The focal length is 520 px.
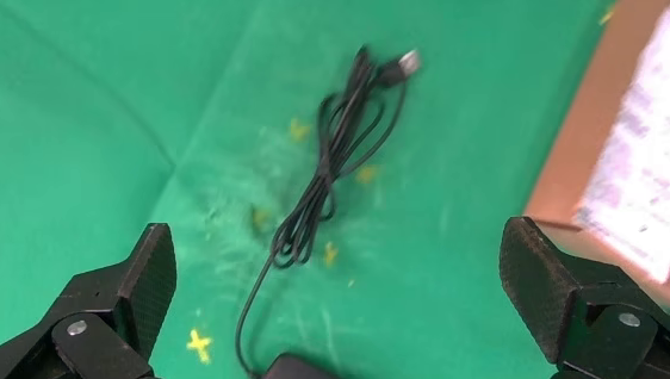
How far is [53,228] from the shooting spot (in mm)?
278

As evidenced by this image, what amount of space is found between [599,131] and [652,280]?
160mm

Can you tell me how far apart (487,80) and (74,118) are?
0.274 m

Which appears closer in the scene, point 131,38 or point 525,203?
point 131,38

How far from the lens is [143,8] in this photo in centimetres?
28.8

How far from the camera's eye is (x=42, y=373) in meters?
0.091

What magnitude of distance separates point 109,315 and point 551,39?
38.8cm

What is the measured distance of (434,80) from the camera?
14.36 inches

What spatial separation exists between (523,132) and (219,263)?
24.4 cm

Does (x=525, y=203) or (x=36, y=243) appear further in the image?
(x=525, y=203)

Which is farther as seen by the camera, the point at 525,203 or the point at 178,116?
the point at 525,203

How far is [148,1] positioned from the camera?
11.34 inches

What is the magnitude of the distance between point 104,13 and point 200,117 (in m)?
0.076

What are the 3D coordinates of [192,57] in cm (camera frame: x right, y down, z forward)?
(-8.3, -7.7, 30.1)

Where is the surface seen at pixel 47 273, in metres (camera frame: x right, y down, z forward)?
(-0.161, 0.047, 0.279)

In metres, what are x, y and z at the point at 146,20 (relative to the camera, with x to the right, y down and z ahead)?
(-0.106, -0.095, 0.289)

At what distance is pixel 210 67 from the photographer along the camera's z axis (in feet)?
1.001

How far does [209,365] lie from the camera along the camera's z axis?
32.2 centimetres

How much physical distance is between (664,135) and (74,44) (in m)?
0.451

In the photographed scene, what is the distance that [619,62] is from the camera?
0.390 metres

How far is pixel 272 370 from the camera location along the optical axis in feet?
1.083
